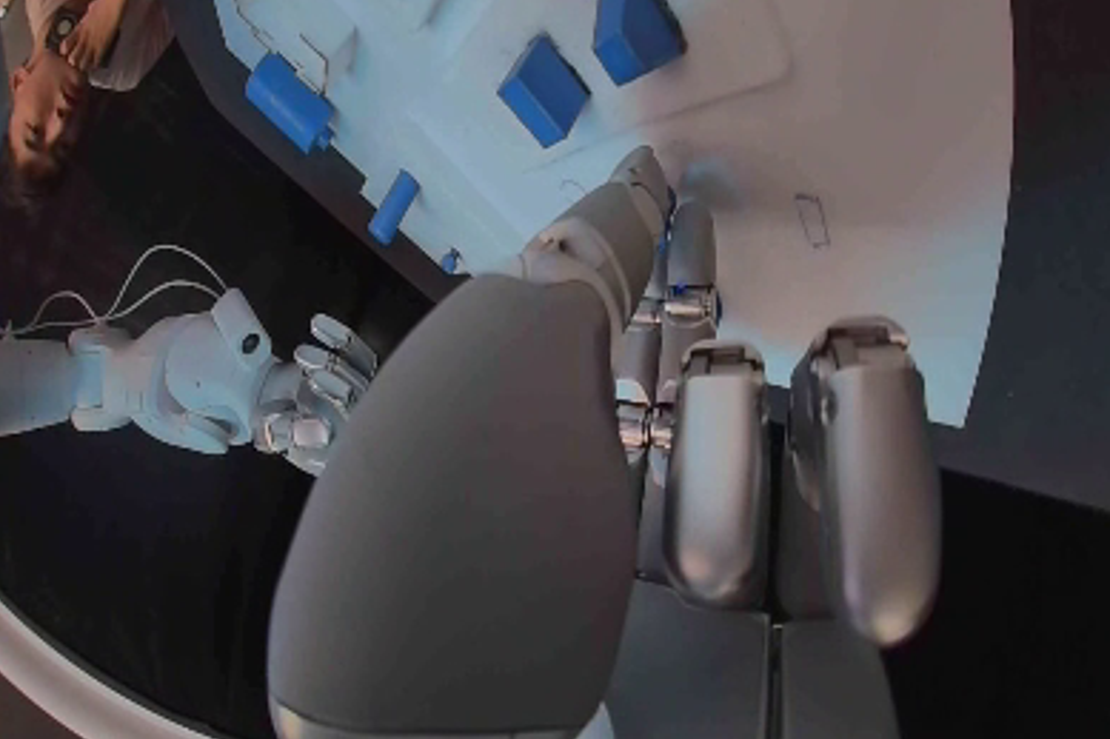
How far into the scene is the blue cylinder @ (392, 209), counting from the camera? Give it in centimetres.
~21.3 cm
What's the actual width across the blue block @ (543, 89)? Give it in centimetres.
~1.9 cm
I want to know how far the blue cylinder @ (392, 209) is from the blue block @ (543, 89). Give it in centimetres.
~15.0 cm
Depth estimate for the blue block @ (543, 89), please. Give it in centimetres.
~9.7 cm
